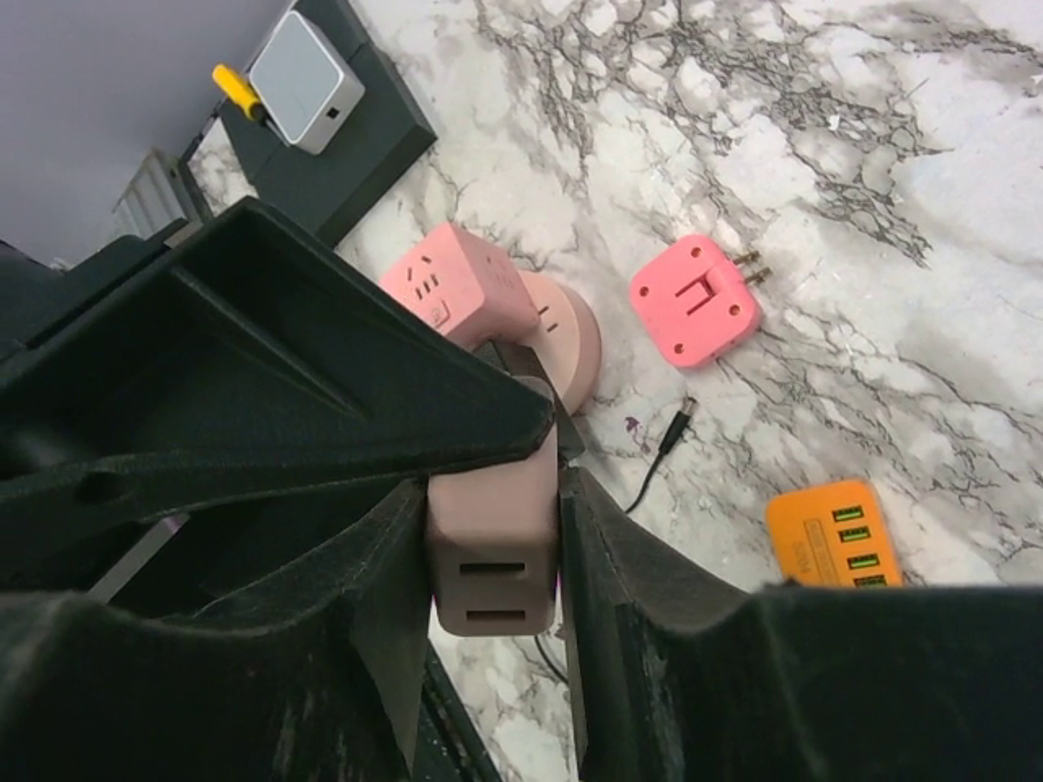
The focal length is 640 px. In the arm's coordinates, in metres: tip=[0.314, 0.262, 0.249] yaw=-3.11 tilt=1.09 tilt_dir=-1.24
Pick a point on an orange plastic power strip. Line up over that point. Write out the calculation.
Orange plastic power strip: pixel (831, 541)
Spot straight below the gripper: (730, 482)
Offset right in the image: about 0.052 m
Offset up in the image: about -0.029 m
Image right, in the arm's axes = (cos(yaw), sin(yaw)) = (cos(-3.11), sin(-3.11)) = (-1.000, -0.032)
Image up, in the arm's axes = (-sin(yaw), cos(yaw)) = (0.032, -1.000)
Move = offset right * image right + offset up * image up = 0.052 * (-1.000, -0.032) + (-0.029) * (0.032, -1.000) = (-0.053, 0.027) m
New position = tip + move = (0.314, 0.262) + (-0.053, 0.027) = (0.261, 0.289) m
Length of the move = sqrt((-0.053)^2 + 0.027^2) = 0.059 m
Already lined up (within 0.02 m)? 0.059 >= 0.02, so no
